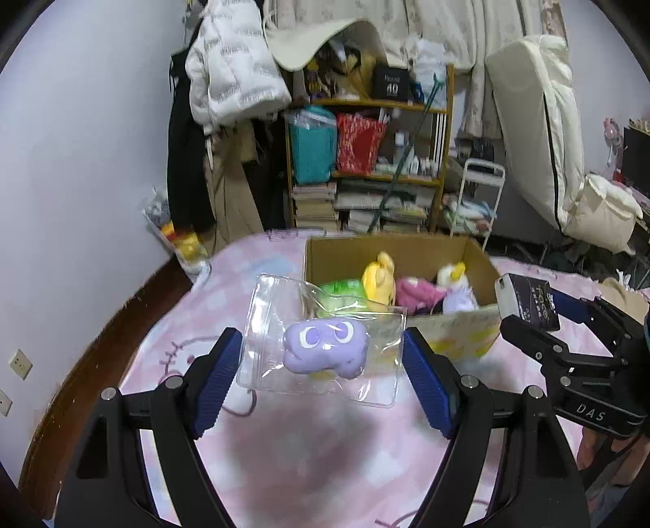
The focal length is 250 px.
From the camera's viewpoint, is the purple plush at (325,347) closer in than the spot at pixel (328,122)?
yes
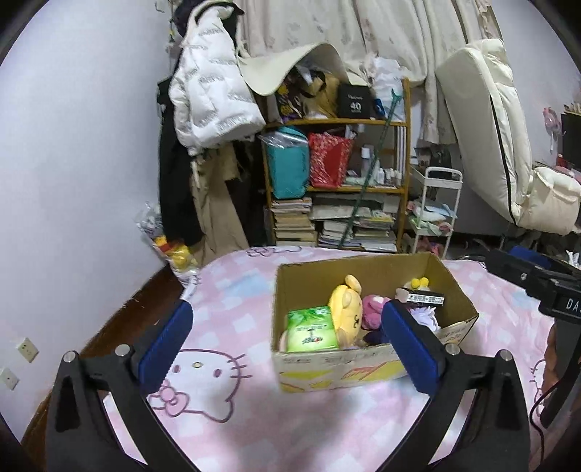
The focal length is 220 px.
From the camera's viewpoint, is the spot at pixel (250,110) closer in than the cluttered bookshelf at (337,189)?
yes
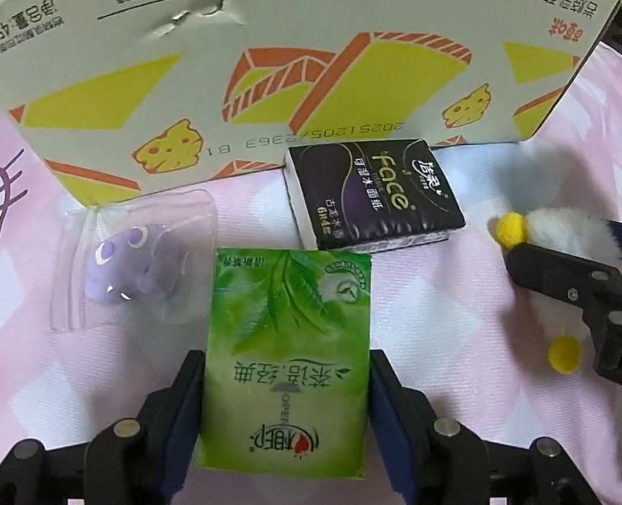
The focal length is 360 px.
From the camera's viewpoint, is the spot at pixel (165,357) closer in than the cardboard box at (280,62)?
no
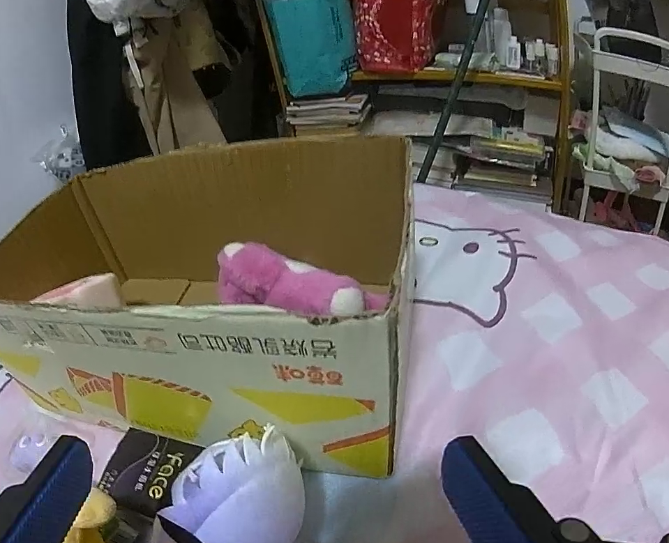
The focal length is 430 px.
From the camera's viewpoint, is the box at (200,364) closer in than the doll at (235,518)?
no
